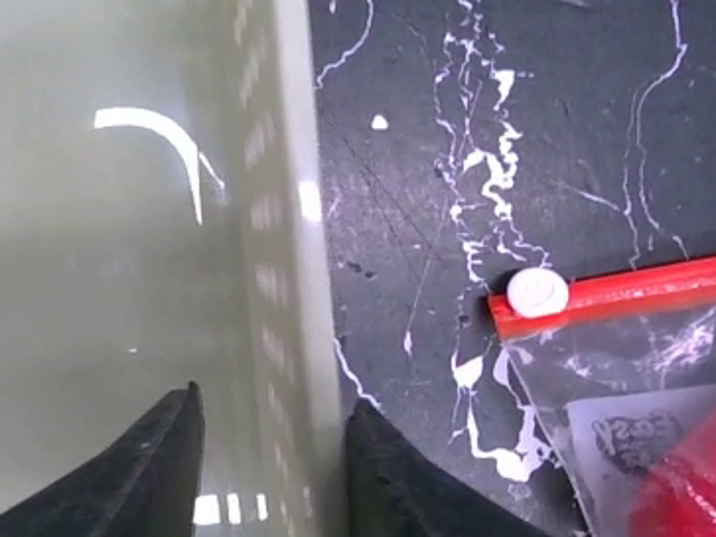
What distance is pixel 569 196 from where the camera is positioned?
226 mm

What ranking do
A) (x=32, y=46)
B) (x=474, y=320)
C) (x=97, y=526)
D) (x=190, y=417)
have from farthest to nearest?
1. (x=474, y=320)
2. (x=32, y=46)
3. (x=190, y=417)
4. (x=97, y=526)

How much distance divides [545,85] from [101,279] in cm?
13.3

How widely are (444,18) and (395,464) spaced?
0.491 ft

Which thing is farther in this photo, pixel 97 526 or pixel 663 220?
pixel 663 220

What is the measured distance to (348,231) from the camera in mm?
215

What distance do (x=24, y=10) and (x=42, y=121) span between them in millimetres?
28

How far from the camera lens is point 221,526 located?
20.8 cm

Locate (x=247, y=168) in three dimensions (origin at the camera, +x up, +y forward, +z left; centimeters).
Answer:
(2.5, 19.6, 2.8)

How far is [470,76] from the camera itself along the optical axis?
22.0 centimetres

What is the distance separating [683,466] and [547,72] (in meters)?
0.11

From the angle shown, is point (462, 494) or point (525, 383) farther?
point (525, 383)

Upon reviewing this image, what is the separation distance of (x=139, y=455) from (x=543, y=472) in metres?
0.15

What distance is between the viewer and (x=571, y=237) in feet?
0.74

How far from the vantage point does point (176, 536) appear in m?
0.11

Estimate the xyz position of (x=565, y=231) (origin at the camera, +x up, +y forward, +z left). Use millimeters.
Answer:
(10, 226, -58)

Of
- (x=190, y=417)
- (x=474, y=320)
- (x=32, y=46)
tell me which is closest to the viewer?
(x=190, y=417)

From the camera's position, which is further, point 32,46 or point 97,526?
point 32,46

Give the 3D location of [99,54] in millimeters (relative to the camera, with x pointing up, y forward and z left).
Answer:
(56, 200, 68)

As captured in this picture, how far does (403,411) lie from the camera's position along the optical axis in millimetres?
219

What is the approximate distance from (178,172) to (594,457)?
0.470ft

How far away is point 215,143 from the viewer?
0.673ft

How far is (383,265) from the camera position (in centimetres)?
21.7
